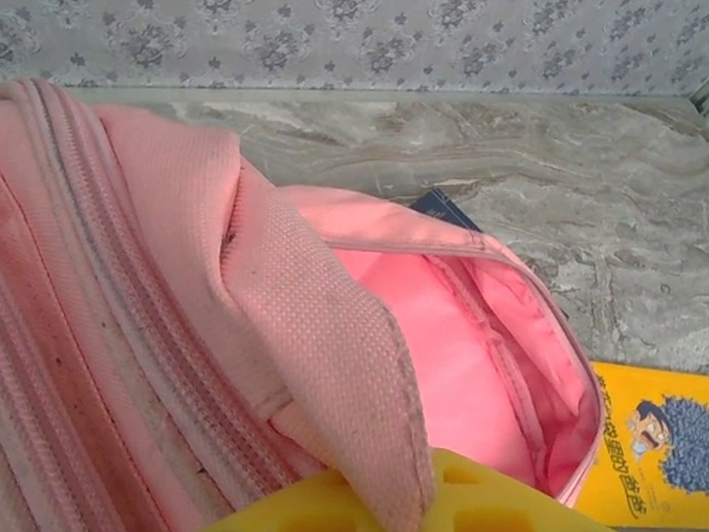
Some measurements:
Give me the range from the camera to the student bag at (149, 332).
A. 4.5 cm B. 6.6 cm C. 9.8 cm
C
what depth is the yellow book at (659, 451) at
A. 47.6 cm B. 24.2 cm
A
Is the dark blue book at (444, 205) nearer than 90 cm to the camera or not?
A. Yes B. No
A
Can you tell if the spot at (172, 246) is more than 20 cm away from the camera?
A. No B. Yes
A
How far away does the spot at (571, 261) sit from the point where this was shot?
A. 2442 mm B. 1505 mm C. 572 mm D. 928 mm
C
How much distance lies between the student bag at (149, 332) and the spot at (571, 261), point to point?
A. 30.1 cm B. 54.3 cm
B
